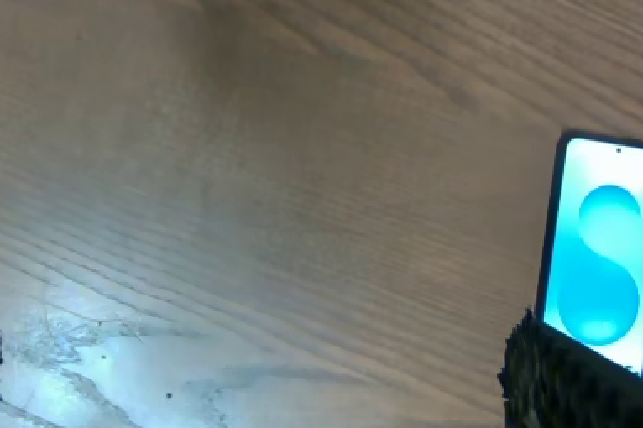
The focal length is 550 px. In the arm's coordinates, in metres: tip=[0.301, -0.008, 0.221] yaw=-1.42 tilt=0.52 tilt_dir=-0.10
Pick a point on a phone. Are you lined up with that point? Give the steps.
Phone: at (611, 172)
Going straight down, the gripper lands at: (199, 229)
Gap right in the picture ~ 0.260 m
Gap up in the picture ~ 0.038 m
Picture right, in the arm's axes = (cos(yaw), sin(yaw)) = (cos(-1.42), sin(-1.42)) = (0.150, -0.989)
Picture up, in the arm's axes = (-sin(yaw), cos(yaw)) = (0.989, 0.150)
Move = gap right * picture right + gap up * picture up = 0.260 * (0.150, -0.989) + 0.038 * (0.989, 0.150) = (0.077, -0.251) m
New position = tip + move = (0.301, -0.008) + (0.077, -0.251) = (0.378, -0.259) m
Length of the move = sqrt(0.077**2 + (-0.251)**2) = 0.263 m
Lined up (within 0.02 m)? 0.263 >= 0.02, so no
